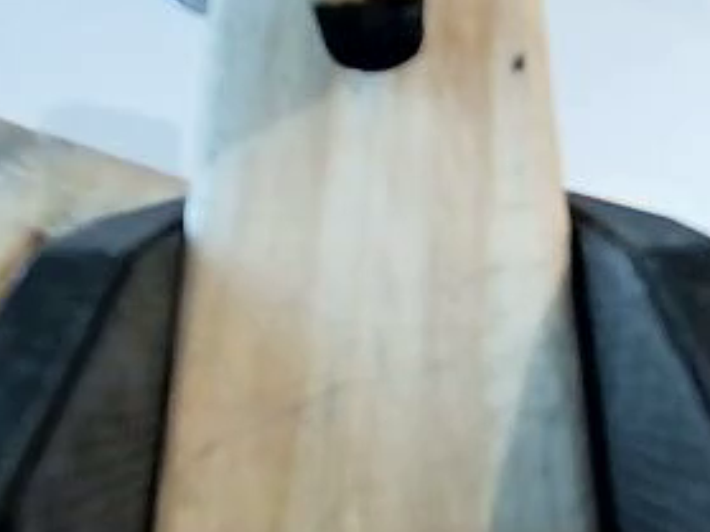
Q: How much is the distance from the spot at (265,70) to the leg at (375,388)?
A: about 1.6 in
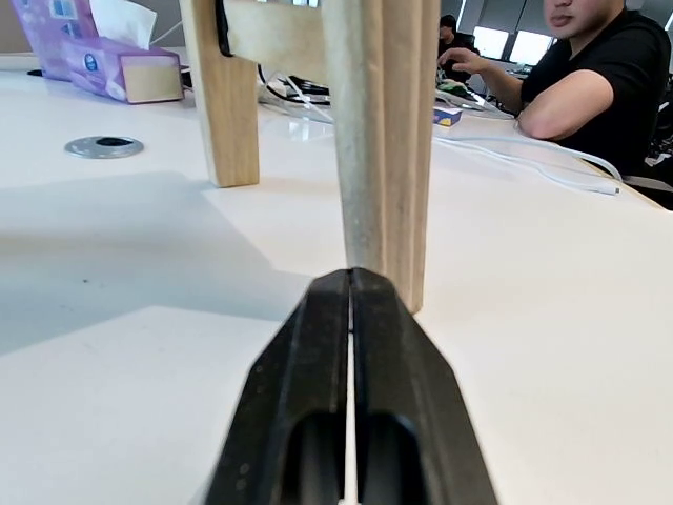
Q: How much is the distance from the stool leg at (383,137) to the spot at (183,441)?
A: about 4.6 in
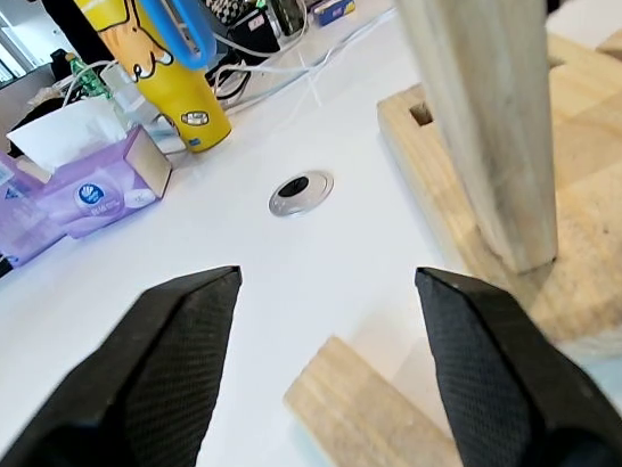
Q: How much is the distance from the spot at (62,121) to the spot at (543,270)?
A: about 18.6 in
